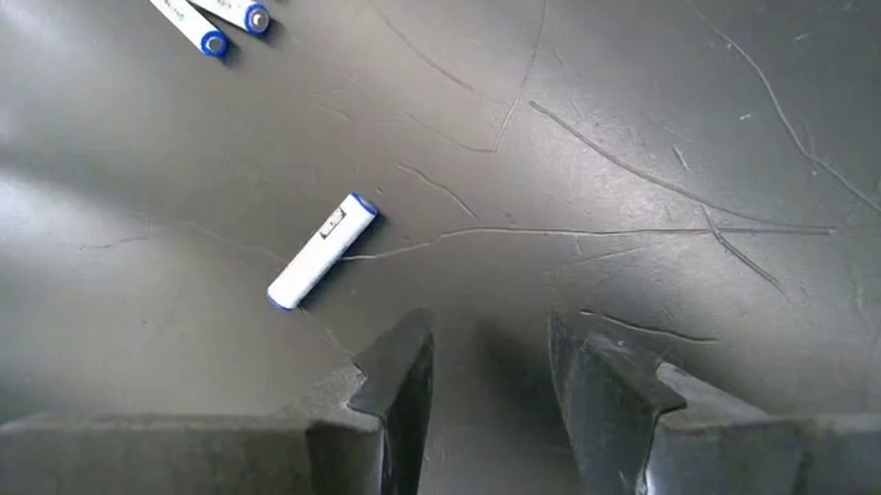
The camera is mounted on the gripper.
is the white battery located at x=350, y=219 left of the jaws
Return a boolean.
True

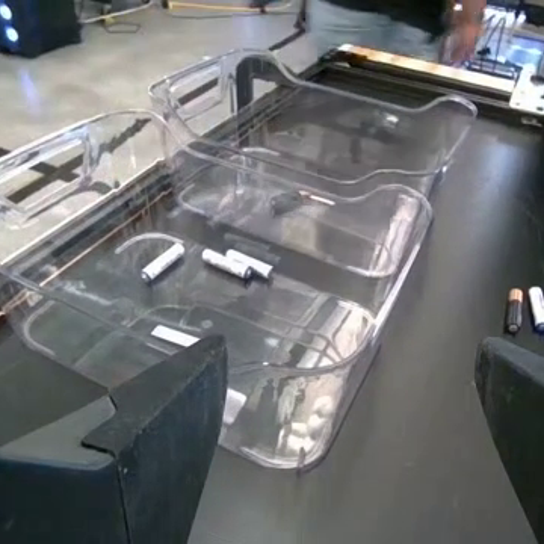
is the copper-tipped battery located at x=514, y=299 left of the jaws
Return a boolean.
False

